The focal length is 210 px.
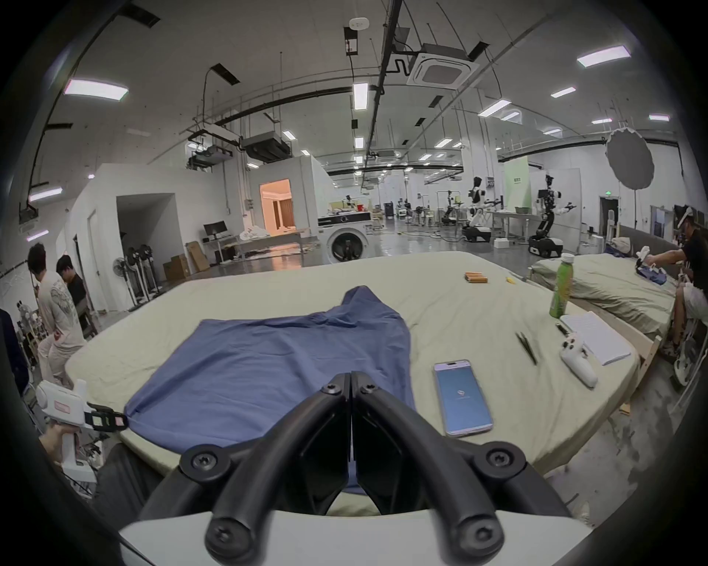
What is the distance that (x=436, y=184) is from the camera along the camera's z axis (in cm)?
767.1

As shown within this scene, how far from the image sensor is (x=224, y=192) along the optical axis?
583.2 cm

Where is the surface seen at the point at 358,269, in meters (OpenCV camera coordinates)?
(0.020, -0.073, 1.066)

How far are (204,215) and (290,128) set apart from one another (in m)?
5.450

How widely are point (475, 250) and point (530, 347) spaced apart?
402.4cm

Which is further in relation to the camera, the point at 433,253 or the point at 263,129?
the point at 263,129

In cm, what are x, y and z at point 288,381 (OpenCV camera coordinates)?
(-12.6, 18.9, 36.1)

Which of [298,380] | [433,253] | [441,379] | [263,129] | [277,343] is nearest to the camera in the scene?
[441,379]

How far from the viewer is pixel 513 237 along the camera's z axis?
471.9 centimetres

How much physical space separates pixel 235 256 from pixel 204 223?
1477mm

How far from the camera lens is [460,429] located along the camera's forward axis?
0.221 metres

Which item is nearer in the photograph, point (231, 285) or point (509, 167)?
point (231, 285)

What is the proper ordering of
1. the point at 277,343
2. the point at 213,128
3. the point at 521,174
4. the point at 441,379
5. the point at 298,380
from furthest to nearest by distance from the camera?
1. the point at 521,174
2. the point at 213,128
3. the point at 277,343
4. the point at 298,380
5. the point at 441,379

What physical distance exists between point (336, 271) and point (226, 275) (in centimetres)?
409.6

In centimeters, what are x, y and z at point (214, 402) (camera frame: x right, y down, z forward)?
(-26.6, 22.7, 29.9)

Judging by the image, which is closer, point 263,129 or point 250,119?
point 250,119

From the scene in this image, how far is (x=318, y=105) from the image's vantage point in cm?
596.0

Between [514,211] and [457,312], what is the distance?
5451mm

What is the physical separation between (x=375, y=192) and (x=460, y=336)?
872.8 centimetres

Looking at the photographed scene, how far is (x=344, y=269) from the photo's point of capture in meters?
1.078

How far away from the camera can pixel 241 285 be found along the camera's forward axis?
1.044m

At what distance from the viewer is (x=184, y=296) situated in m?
0.945

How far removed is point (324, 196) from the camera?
7724mm
